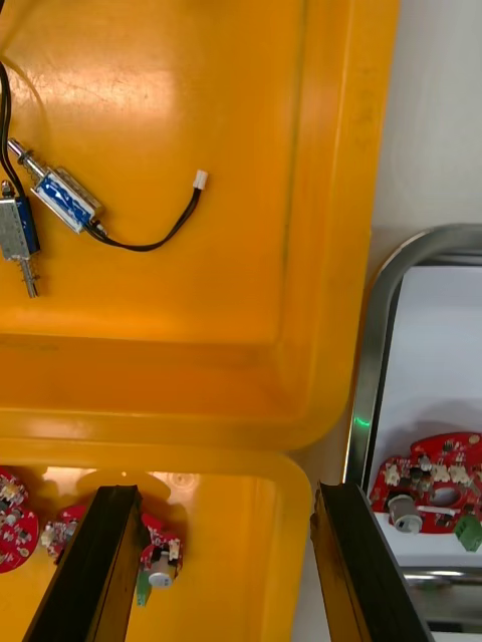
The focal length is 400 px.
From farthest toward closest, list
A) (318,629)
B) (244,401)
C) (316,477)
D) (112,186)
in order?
(318,629)
(316,477)
(112,186)
(244,401)

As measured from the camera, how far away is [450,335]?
0.216 m

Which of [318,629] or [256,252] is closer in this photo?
[256,252]

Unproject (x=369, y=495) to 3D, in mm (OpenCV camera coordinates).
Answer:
(87, 116, 246)

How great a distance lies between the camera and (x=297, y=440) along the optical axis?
0.164m

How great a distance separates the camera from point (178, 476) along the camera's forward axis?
0.817ft

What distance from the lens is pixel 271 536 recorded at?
0.184m

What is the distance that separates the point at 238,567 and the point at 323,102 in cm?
28.8

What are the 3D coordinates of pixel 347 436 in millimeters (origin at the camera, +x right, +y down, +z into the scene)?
(62, 67, 208)

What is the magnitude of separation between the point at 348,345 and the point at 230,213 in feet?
0.300

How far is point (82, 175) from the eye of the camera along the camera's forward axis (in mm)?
195

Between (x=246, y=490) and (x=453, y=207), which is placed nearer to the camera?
(x=453, y=207)

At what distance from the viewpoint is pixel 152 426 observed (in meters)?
0.164

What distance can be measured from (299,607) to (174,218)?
0.945ft

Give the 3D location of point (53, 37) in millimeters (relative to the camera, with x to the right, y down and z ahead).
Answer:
(-80, -123, 176)

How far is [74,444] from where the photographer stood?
0.168 metres

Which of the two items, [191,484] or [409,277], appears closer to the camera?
[409,277]

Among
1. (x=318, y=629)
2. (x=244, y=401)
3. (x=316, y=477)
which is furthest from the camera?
(x=318, y=629)

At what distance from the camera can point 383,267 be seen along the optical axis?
0.178 metres

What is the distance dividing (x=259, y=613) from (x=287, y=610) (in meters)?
0.022

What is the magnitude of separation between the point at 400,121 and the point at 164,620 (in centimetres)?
36.4

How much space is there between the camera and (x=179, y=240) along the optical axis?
0.670ft

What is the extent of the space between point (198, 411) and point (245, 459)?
0.097 feet
